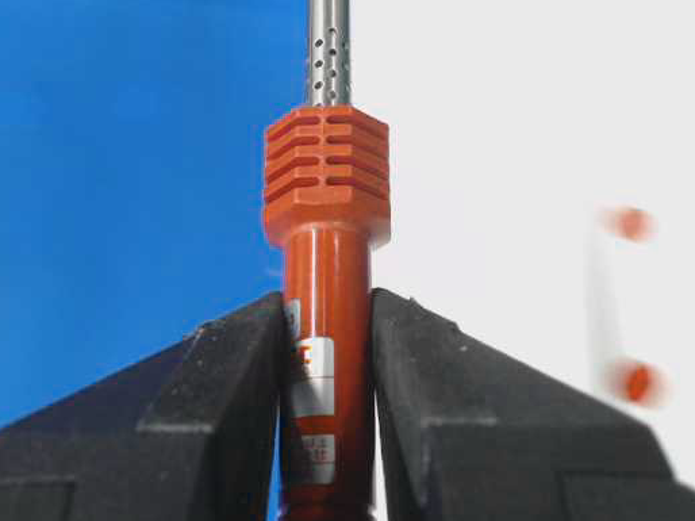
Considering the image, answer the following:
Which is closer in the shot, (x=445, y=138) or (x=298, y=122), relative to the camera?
(x=298, y=122)

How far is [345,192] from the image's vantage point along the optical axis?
0.485ft

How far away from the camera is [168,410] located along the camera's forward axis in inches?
3.35

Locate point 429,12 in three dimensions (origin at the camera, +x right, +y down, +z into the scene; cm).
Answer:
(3.7, -11.1, 39.9)

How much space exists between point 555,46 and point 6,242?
24.2 centimetres

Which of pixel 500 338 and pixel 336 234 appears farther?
pixel 500 338

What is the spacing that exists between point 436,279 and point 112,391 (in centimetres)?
25.0

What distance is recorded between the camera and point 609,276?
325mm

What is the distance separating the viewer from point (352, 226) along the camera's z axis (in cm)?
15.1

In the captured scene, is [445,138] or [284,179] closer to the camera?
[284,179]

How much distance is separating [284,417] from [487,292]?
0.20m

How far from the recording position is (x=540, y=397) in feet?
0.29

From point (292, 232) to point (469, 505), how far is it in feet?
0.28

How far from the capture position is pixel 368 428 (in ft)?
0.47

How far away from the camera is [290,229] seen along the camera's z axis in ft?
0.50

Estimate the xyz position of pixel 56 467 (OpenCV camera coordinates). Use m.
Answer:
(-0.025, 0.018, 0.075)

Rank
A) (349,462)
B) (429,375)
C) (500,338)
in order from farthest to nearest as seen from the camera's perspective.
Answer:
(500,338), (349,462), (429,375)

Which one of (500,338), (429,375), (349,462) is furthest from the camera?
(500,338)

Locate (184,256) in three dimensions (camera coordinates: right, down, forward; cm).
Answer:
(-6.5, -0.2, 34.9)

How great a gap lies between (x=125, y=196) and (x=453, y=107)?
14.2 centimetres

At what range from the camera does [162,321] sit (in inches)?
13.25

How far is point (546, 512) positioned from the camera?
7.1 cm

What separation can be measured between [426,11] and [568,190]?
11.2 cm
